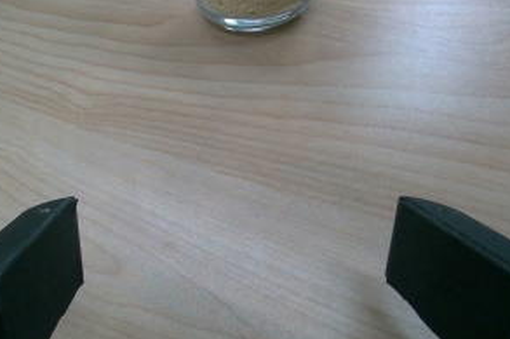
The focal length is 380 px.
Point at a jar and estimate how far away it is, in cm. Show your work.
Location: (246, 6)
Endpoints: (201, 6), (305, 6)
Apparent size = 305 - 201 = 104 px
True size ≈ 4.8 cm
Depth = focal length × true size / apparent size = 380 × 4.8 / 104 = 17.5 cm
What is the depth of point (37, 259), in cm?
7.3
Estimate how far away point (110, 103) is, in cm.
16.9
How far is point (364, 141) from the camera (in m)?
0.140
